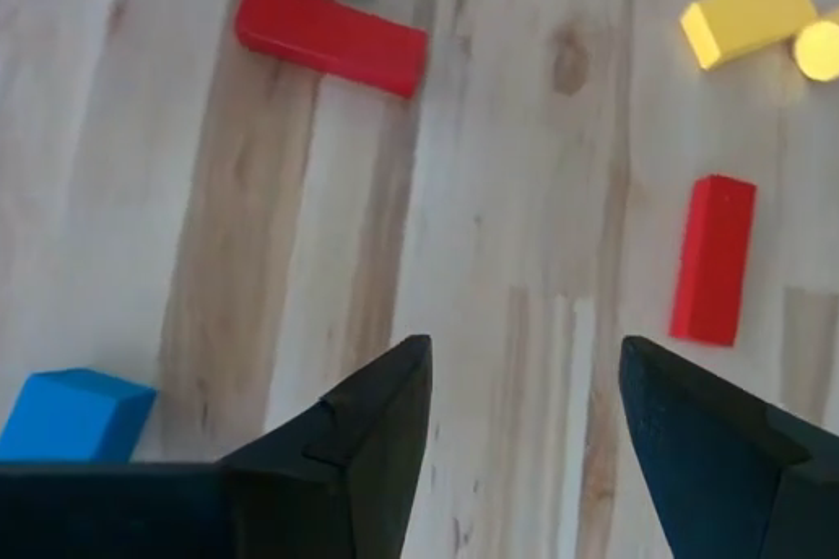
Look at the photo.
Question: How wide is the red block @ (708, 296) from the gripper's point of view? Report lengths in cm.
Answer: 2.8 cm

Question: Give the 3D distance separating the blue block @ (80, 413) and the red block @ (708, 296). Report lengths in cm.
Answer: 24.3 cm

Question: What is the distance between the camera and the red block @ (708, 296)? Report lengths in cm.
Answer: 23.3 cm

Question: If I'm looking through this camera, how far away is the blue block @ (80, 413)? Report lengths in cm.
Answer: 17.2 cm

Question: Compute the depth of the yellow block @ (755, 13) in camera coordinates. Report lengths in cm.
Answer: 25.4 cm

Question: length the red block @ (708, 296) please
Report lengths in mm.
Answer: 77 mm

